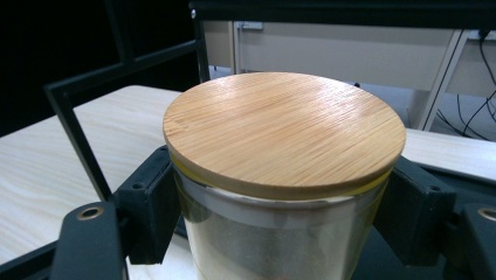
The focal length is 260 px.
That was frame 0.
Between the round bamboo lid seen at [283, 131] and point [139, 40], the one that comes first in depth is the round bamboo lid seen at [283, 131].
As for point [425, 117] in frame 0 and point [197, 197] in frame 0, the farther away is point [425, 117] in frame 0.
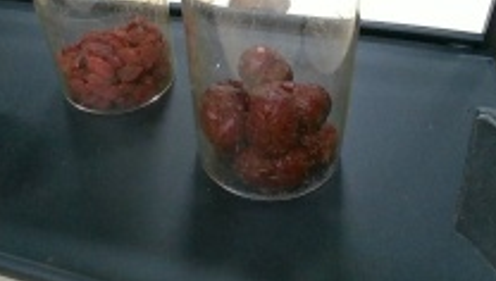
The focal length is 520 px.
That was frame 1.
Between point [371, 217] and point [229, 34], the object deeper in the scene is point [371, 217].
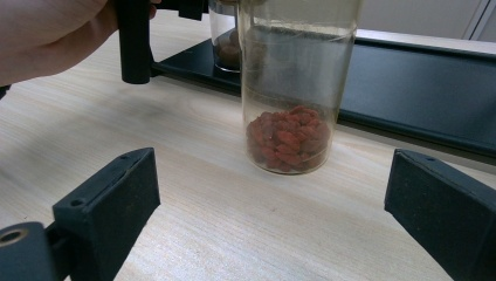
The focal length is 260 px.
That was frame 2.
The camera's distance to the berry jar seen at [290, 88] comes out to 14.0 cm.
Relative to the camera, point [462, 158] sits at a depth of 18.2 cm.
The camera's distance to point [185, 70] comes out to 28.1 cm.
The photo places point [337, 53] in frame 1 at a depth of 18.8 cm.
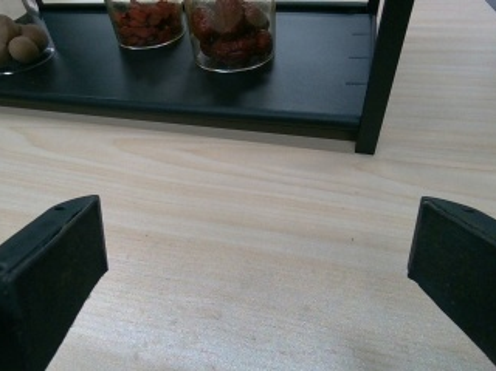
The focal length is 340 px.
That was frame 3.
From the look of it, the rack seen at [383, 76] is 15.9 cm from the camera.
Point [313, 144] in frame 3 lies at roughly 19.8 cm from the camera.
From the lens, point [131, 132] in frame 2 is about 21.9 cm away.
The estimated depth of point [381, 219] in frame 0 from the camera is 8.4 cm.
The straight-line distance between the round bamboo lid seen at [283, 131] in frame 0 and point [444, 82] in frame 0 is 161.8 cm.
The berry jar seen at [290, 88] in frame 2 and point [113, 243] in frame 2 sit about 11.0 cm from each other.
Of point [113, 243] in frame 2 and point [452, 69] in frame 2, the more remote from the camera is point [452, 69] in frame 2.
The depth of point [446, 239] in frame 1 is 21.6 cm.
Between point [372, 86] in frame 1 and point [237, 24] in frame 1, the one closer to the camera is point [237, 24] in frame 1.
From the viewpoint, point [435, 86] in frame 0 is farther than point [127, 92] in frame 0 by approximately 75.6 cm.
